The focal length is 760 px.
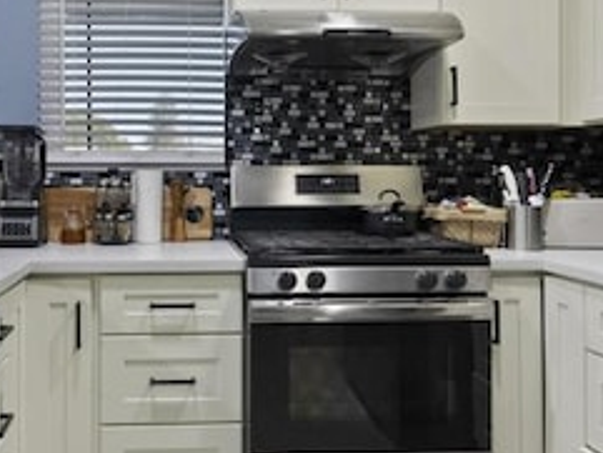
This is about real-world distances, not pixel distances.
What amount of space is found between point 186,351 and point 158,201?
64 cm

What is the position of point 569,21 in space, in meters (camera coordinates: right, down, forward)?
(0.97, -0.76, 2.89)

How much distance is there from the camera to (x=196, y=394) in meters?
2.42

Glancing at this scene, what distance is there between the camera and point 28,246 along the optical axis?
258cm

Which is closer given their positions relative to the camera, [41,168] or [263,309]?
[263,309]

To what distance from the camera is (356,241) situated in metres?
2.63

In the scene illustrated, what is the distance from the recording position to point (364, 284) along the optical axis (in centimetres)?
240

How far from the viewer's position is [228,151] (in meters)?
2.98

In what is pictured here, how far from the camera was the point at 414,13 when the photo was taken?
268 cm

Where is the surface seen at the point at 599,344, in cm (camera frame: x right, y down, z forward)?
(80, 31, 226)

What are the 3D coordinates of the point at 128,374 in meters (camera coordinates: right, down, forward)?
(-0.54, 0.45, 2.38)

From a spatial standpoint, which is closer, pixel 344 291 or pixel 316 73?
pixel 344 291

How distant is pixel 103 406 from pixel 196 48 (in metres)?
1.40

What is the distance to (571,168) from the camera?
3190mm

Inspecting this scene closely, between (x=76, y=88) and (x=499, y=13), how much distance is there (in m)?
1.62

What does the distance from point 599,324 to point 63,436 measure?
5.22 ft

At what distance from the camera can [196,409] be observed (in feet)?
7.93

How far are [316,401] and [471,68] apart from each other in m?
1.31

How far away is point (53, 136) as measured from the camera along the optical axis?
9.44 feet

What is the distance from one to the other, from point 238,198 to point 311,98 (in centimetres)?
49
